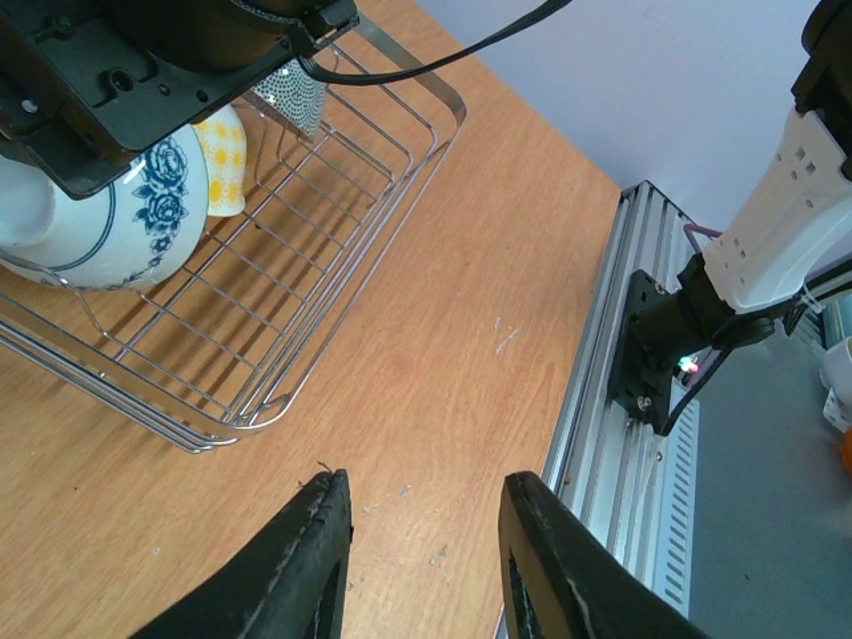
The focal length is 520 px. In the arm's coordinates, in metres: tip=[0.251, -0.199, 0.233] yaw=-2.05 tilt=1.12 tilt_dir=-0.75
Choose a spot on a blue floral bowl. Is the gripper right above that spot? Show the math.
Blue floral bowl: at (123, 238)
Spot straight below the gripper: (204, 600)
Gap right in the image ≈ -0.082 m
Gap up in the image ≈ 0.125 m
Image right, in the arm's axes = (cos(yaw), sin(yaw)) = (cos(-2.05), sin(-2.05)) = (-0.461, -0.887)
Image up, in the arm's axes = (-sin(yaw), cos(yaw)) = (0.887, -0.461)
Move = gap right × image right + gap up × image up = -0.082 × (-0.461, -0.887) + 0.125 × (0.887, -0.461) = (0.149, 0.015) m
Target = tip + move = (0.251, -0.199) + (0.149, 0.015) = (0.400, -0.184) m
Distance to move = √(0.149² + 0.015²) = 0.150 m
Lined up (within 0.02 m)? 0.150 ≥ 0.02, so no
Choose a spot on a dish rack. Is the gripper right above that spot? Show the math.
Dish rack: at (205, 356)
Spot straight below the gripper: (204, 600)
Gap right in the image ≈ -0.032 m
Gap up in the image ≈ 0.130 m
Image right, in the arm's axes = (cos(yaw), sin(yaw)) = (cos(-2.05), sin(-2.05)) = (-0.461, -0.887)
Image up, in the arm's axes = (-sin(yaw), cos(yaw)) = (0.887, -0.461)
Move = gap right × image right + gap up × image up = -0.032 × (-0.461, -0.887) + 0.130 × (0.887, -0.461) = (0.130, -0.032) m
Target = tip + move = (0.251, -0.199) + (0.130, -0.032) = (0.381, -0.231) m
Distance to move = √(0.130² + (-0.032)²) = 0.134 m
Lined up (within 0.02 m)? 0.134 ≥ 0.02, so no
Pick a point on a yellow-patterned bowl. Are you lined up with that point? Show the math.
Yellow-patterned bowl: at (220, 133)
Spot straight below the gripper: (204, 600)
Gap right in the image ≈ -0.060 m, after correcting for the viewing angle (in raw pixels, the point is right of the landing spot)
Gap up in the image ≈ 0.196 m
Image right, in the arm's axes = (cos(yaw), sin(yaw)) = (cos(-2.05), sin(-2.05)) = (-0.461, -0.887)
Image up, in the arm's axes = (-sin(yaw), cos(yaw)) = (0.887, -0.461)
Move = gap right × image right + gap up × image up = -0.060 × (-0.461, -0.887) + 0.196 × (0.887, -0.461) = (0.202, -0.037) m
Target = tip + move = (0.251, -0.199) + (0.202, -0.037) = (0.453, -0.236) m
Distance to move = √(0.202² + (-0.037)²) = 0.205 m
Lined up (within 0.02 m)? 0.205 ≥ 0.02, so no
